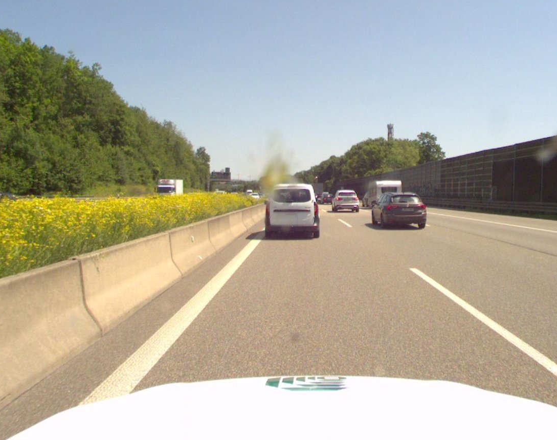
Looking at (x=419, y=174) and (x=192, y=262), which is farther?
(x=419, y=174)

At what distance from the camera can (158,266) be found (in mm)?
8068

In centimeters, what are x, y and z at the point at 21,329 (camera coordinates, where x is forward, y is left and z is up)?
(425, 210, -88)

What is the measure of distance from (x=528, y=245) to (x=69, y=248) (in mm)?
11961

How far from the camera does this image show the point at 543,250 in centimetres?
1212

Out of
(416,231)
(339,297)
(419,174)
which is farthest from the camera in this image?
(419,174)

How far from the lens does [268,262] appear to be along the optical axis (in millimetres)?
10909

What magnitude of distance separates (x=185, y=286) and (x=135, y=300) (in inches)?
66.4

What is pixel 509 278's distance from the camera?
8.54 m

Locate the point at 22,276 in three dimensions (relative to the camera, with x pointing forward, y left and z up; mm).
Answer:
(4486, 2230, -474)

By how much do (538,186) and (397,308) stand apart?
29.3 m

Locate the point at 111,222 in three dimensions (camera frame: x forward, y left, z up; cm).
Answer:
(634, 208, -2)

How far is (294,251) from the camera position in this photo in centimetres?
1284

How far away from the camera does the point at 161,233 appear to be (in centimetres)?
889

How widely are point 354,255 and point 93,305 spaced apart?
7.31 m

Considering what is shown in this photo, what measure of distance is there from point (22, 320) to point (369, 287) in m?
5.14

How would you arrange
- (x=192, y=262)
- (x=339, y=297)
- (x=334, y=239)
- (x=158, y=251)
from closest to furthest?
(x=339, y=297), (x=158, y=251), (x=192, y=262), (x=334, y=239)

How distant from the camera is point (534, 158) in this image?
3190 centimetres

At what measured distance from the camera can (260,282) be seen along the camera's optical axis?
8.54 metres

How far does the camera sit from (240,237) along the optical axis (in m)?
16.9

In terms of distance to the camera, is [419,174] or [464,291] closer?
[464,291]

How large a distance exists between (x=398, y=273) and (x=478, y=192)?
119ft

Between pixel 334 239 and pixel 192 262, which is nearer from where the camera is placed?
pixel 192 262
